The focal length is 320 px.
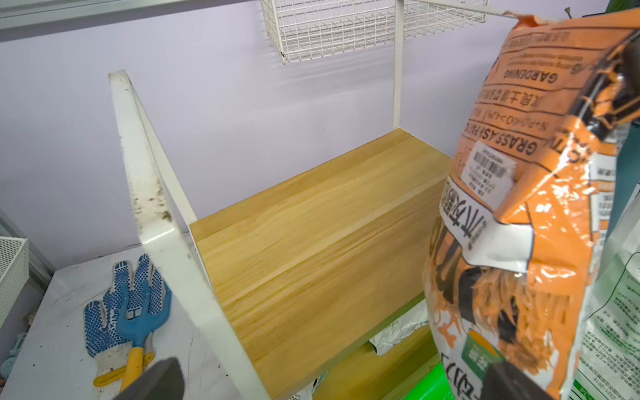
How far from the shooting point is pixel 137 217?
0.115m

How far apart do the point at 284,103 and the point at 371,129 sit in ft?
0.586

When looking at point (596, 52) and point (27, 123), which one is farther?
point (27, 123)

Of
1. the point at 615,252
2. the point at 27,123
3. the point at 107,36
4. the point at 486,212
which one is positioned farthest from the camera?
the point at 27,123

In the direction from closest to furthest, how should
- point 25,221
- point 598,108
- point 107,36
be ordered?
point 598,108, point 107,36, point 25,221

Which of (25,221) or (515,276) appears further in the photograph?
(25,221)

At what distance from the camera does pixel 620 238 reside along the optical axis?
244 millimetres

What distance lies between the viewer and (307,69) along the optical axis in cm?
52.9

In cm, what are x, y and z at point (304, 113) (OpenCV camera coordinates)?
(-2.5, -14.6, 57.0)

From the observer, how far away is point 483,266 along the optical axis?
4.93 inches

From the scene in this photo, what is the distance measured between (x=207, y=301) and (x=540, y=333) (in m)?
0.131

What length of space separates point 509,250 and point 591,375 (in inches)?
10.48

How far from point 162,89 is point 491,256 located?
1.703ft

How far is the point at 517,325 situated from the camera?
0.119 m

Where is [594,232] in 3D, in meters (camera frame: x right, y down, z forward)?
(0.101, 0.011, 0.111)

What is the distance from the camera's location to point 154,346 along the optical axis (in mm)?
482

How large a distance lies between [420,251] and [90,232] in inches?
24.14

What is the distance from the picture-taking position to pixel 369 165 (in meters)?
0.375

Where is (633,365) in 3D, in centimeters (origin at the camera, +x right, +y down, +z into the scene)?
(26.5, 13.1, 25.1)

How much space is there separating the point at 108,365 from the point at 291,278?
36.3 centimetres

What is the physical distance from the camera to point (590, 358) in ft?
0.899

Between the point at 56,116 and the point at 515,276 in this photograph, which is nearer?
the point at 515,276

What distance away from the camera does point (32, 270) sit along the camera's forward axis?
601mm
